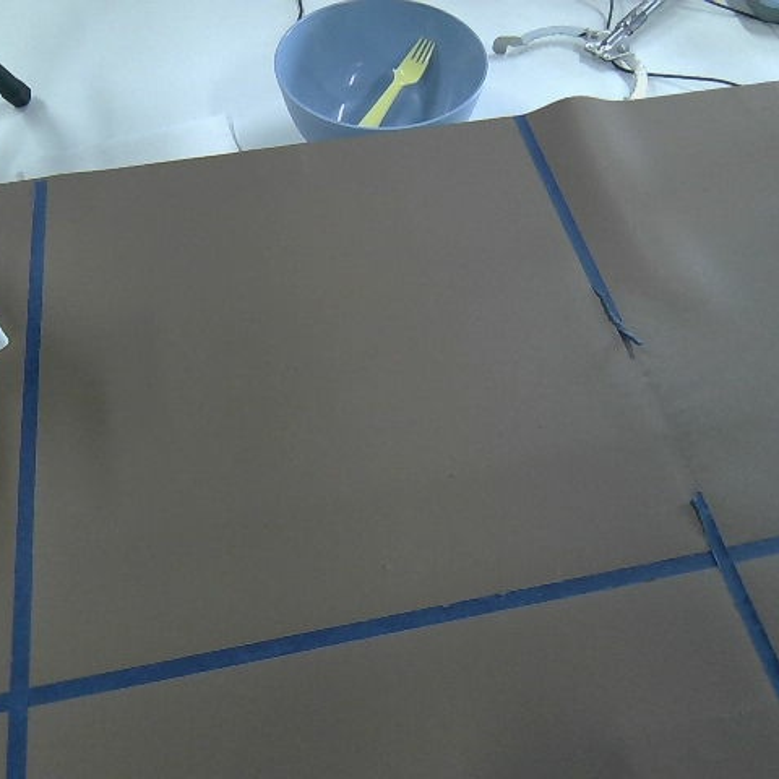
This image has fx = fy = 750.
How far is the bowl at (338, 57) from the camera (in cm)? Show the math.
Real size ~ 19.5 cm
Edges: (275, 78), (485, 50)
Size in pixels = sqrt((485 - 275)**2 + (78 - 50)**2) = 212 px
Depth = focal length * real size / size in pixels = 750 * 19.5 / 212 = 69.0 cm
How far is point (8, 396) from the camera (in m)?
0.50
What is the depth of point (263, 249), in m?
0.56
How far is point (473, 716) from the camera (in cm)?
39.6
